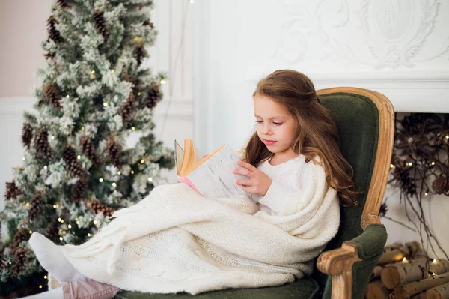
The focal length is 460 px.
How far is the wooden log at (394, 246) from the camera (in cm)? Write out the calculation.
Edge pixels: (384, 249), (402, 243)
Real span ~ 9.3 cm
Apparent span = sqrt((402 - 384)**2 + (249 - 243)**2) = 19 px
Distance = focal length * real span / apparent span = 460 * 9.3 / 19 = 225.2 cm
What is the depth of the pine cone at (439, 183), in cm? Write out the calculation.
Edge pixels: (440, 175), (440, 194)
Real span ~ 8.4 cm
Apparent span = 194 - 175 = 19 px
Distance = focal length * real span / apparent span = 460 * 8.4 / 19 = 203.4 cm
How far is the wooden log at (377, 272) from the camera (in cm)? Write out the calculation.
Edge pixels: (379, 265), (374, 279)
Real span ~ 6.8 cm
Apparent span = sqrt((379 - 374)**2 + (279 - 265)**2) = 15 px
Distance = focal length * real span / apparent span = 460 * 6.8 / 15 = 208.5 cm
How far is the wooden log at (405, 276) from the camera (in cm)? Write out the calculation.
Edge pixels: (381, 280), (422, 265)
Real span ~ 19.1 cm
Apparent span = sqrt((422 - 381)**2 + (280 - 265)**2) = 44 px
Distance = focal length * real span / apparent span = 460 * 19.1 / 44 = 199.7 cm
